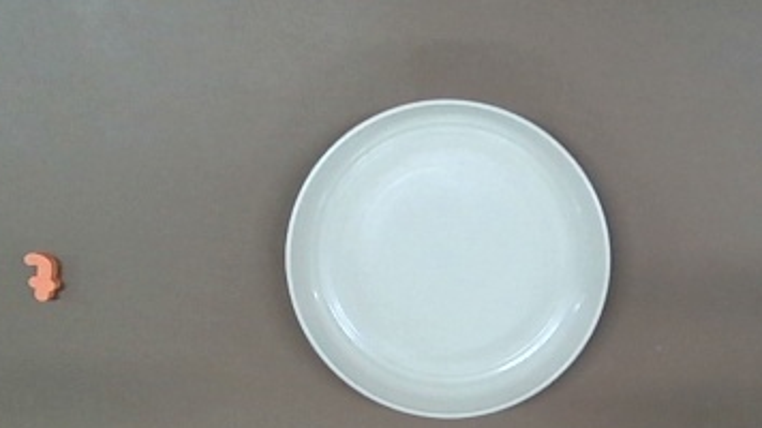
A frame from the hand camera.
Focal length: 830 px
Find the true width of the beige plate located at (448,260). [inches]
About 7.9 in across.
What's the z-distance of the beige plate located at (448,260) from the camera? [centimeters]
52.7 cm.
